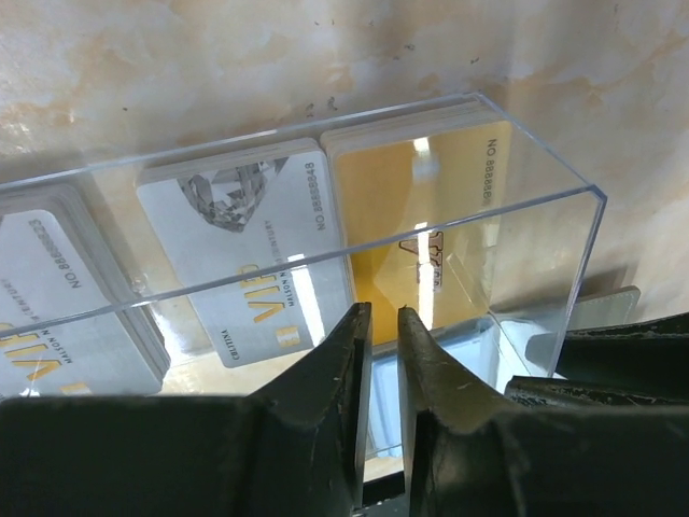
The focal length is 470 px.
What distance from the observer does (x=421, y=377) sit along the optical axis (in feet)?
0.284

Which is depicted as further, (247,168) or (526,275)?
(526,275)

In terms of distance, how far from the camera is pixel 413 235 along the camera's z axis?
0.494ft

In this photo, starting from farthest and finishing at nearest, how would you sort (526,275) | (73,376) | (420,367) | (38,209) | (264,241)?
(526,275)
(73,376)
(264,241)
(38,209)
(420,367)

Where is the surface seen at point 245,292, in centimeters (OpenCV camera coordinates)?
(-3.4, 1.2, 16.5)

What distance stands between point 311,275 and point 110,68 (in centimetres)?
8.4

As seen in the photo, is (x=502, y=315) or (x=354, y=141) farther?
(x=502, y=315)

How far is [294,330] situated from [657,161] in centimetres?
16.6

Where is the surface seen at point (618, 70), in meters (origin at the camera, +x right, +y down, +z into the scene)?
(0.095, -0.065, 0.153)

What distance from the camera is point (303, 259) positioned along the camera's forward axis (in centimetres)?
15.8

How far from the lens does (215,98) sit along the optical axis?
0.437 ft

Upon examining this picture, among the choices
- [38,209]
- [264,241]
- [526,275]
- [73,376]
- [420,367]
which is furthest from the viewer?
[526,275]

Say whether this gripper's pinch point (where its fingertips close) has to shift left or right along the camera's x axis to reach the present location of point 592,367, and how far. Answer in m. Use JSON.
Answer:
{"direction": "right", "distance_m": 0.070}

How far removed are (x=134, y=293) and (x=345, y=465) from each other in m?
0.124

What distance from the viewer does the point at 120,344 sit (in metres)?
0.167

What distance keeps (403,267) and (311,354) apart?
0.221 feet

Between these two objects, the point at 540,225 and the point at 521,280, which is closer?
the point at 540,225

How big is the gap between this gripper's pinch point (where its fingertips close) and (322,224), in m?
0.036

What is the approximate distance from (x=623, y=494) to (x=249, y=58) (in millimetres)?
130

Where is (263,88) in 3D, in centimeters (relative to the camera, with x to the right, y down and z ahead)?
(-2.3, -4.8, 13.4)

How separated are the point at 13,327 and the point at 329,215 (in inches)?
4.07

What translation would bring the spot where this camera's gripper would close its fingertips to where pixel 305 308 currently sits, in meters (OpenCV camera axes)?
(-0.026, -0.001, 0.026)

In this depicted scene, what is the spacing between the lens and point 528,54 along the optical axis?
0.143 meters

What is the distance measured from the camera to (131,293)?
0.170 metres

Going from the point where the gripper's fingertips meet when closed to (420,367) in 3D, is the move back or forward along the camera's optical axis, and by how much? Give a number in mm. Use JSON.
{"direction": "back", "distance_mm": 58}

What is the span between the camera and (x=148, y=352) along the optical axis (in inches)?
7.09

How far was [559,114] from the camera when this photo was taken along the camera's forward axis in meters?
0.160
